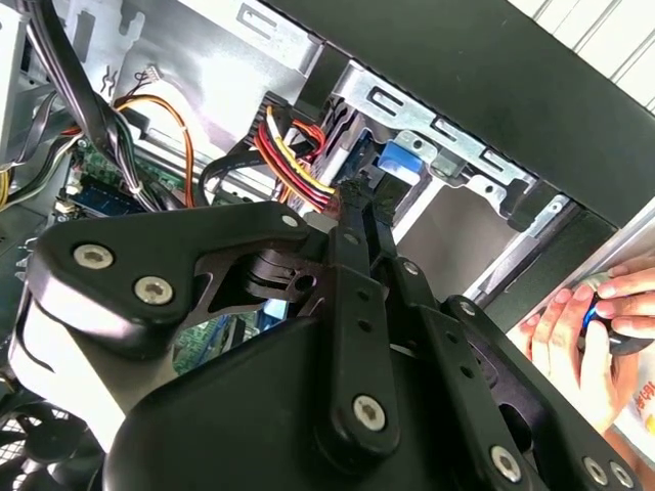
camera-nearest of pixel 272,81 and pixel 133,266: Pixel 133,266.
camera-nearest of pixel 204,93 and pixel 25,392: Pixel 204,93.
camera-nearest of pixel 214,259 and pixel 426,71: Pixel 214,259.
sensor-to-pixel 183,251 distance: 82 millimetres.
